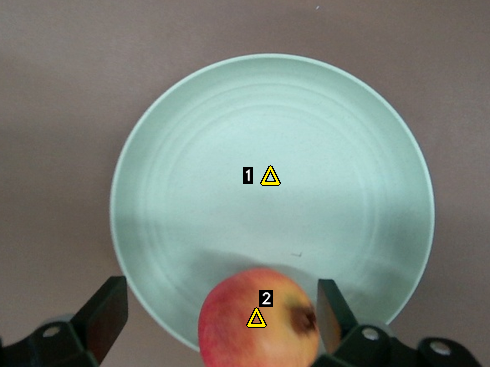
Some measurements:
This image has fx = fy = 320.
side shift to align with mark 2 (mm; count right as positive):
17
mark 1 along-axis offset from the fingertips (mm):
87
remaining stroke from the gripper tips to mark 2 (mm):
19
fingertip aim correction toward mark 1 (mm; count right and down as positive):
[30, -44]
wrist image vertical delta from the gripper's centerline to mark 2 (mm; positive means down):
29
